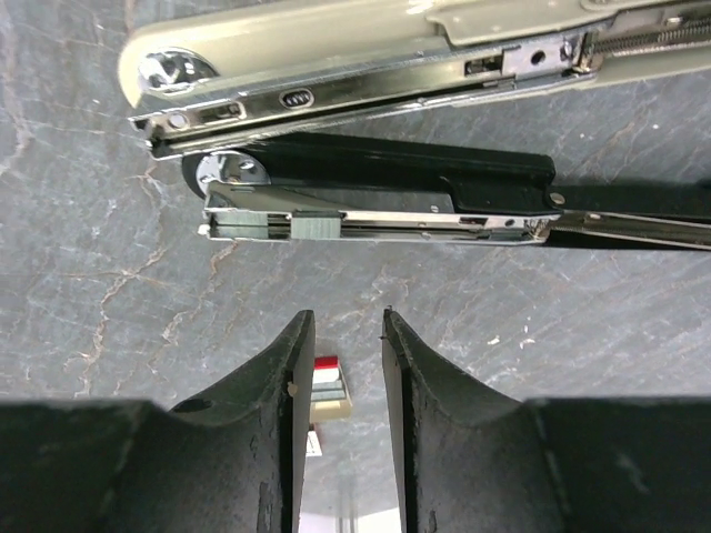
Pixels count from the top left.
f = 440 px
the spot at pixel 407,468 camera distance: 3.2 inches
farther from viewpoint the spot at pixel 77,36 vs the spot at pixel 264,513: The spot at pixel 77,36
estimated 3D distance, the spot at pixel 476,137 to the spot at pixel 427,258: 2.9 inches
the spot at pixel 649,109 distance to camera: 6.6 inches
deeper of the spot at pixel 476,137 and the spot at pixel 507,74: The spot at pixel 476,137
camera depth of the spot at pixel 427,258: 9.0 inches
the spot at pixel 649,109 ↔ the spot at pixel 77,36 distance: 8.2 inches
